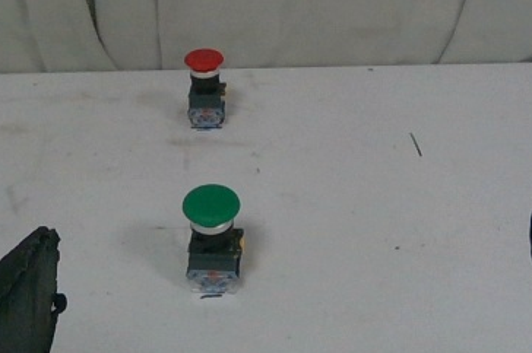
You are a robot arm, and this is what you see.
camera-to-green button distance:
38.4 centimeters
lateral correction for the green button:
Left
